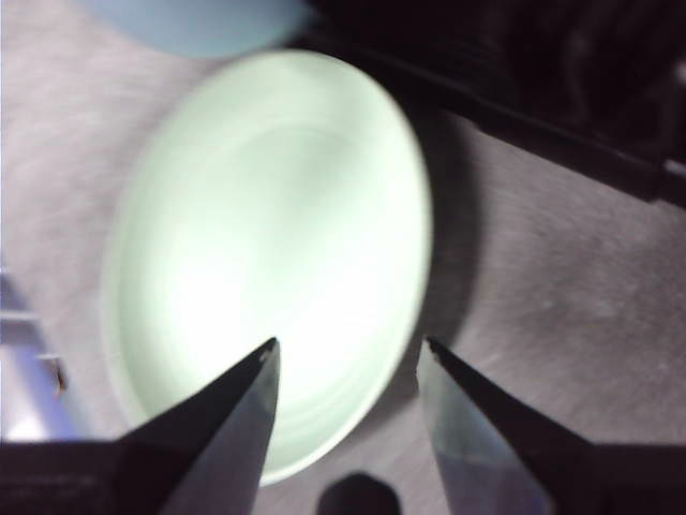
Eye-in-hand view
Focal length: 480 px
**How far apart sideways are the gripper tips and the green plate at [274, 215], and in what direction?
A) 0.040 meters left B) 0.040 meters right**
A) 0.040 meters left

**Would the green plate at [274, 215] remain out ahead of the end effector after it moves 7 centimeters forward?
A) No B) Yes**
B) Yes

